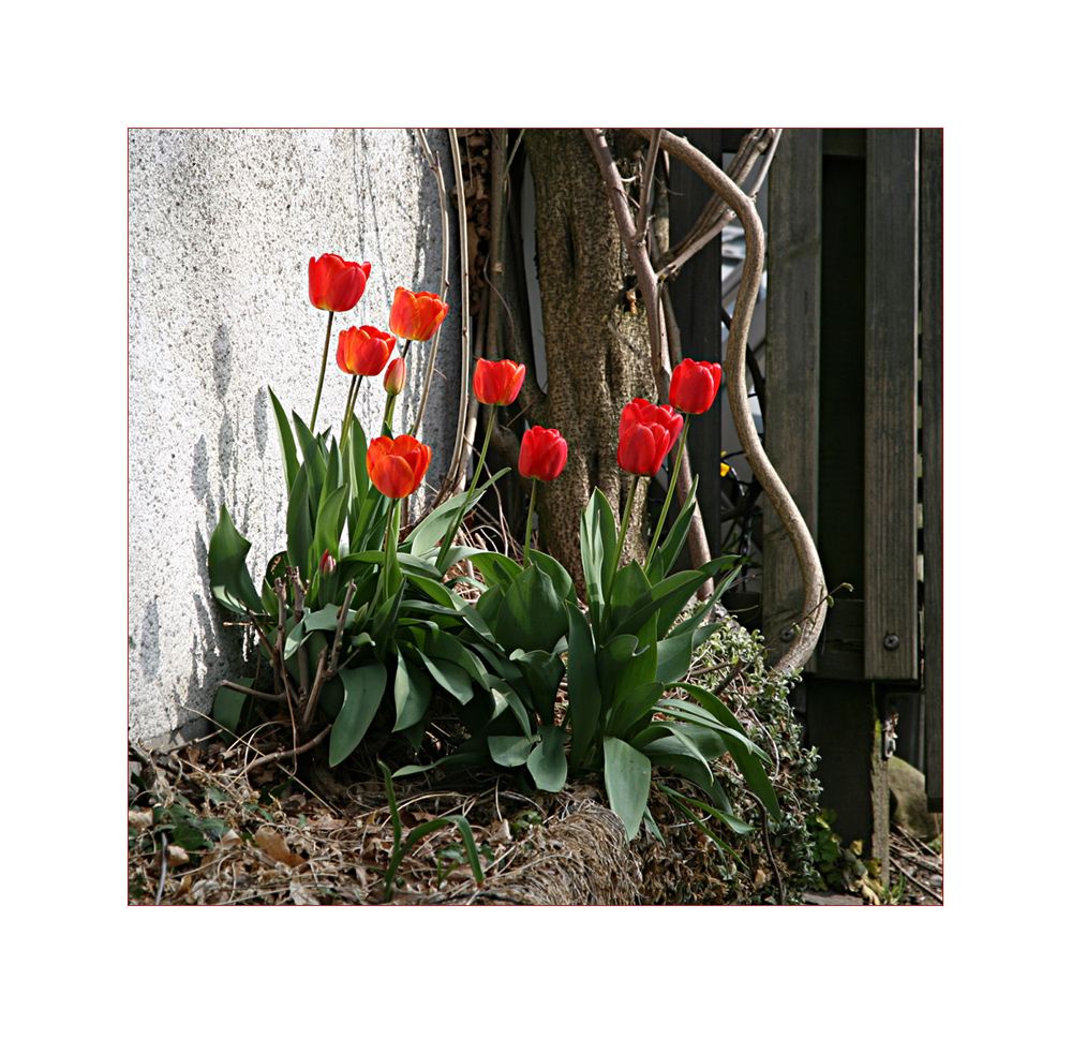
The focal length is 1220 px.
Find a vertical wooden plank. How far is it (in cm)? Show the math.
Pixel: (931, 446)
Edges: (931, 130), (936, 811)
Span in pixels = √((936 − 931)² + (811 − 130)²) = 681 px
Physical span ≈ 76.0 cm
Depth = focal length × physical span ÷ span in pixels = 1220 × 76.0 ÷ 681 = 136.2 cm
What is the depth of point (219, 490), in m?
1.107
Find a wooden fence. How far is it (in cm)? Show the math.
Pixel: (852, 440)
Edges: (831, 134), (879, 852)
Span in pixels = √((879 − 831)² + (852 − 134)²) = 720 px
Physical span ≈ 83.0 cm
Depth = focal length × physical span ÷ span in pixels = 1220 × 83.0 ÷ 720 = 140.6 cm
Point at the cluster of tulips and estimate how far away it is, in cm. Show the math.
Pixel: (521, 618)
Edges: (281, 450), (774, 798)
Span in pixels = √((774 − 281)² + (798 − 450)²) = 603 px
Physical span ≈ 52.5 cm
Depth = focal length × physical span ÷ span in pixels = 1220 × 52.5 ÷ 603 = 106.2 cm
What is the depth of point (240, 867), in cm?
96.3
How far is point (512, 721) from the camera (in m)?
1.067
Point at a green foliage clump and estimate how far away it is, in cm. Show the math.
Pixel: (785, 776)
Edges: (748, 903), (757, 633)
Span in pixels = √((757 − 748)² + (903 − 633)²) = 270 px
Physical span ≈ 26.9 cm
Depth = focal length × physical span ÷ span in pixels = 1220 × 26.9 ÷ 270 = 121.5 cm
